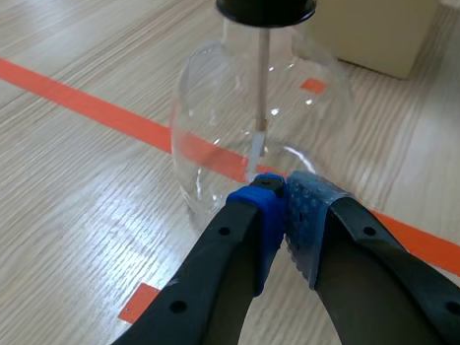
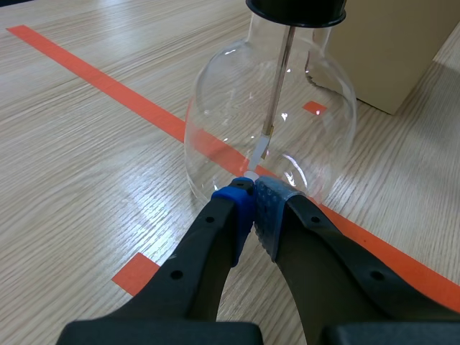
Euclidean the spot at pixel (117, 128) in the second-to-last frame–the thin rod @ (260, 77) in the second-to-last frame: 152 millimetres.
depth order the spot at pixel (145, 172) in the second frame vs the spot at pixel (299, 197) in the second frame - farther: The spot at pixel (145, 172) in the second frame.
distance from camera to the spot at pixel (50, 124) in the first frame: 281 millimetres.
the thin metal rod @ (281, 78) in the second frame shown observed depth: 116 millimetres.
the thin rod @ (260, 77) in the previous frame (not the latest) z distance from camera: 155 millimetres.
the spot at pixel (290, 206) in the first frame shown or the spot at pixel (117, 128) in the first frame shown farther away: The spot at pixel (117, 128) in the first frame shown.
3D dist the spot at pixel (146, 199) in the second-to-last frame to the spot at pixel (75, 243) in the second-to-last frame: 45 millimetres.
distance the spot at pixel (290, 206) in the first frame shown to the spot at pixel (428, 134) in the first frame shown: 193 millimetres.
